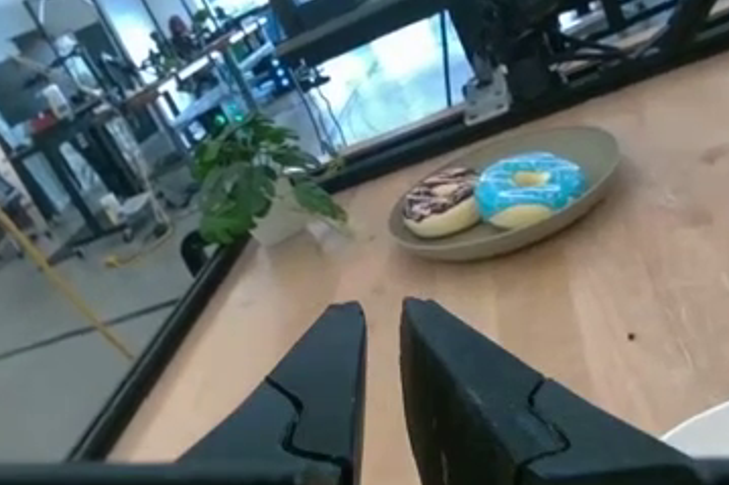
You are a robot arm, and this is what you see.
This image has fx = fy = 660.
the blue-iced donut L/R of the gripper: right
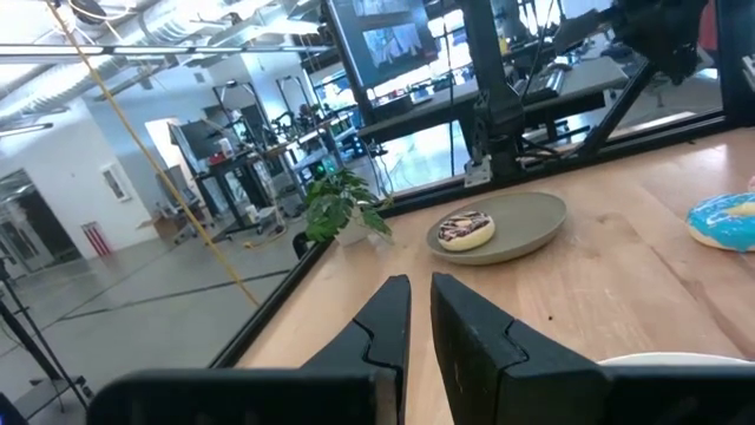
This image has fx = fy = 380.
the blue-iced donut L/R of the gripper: right
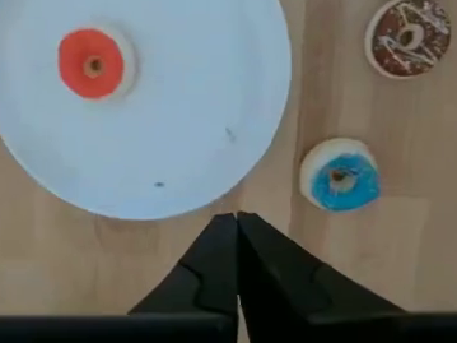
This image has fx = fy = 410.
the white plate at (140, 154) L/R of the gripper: left
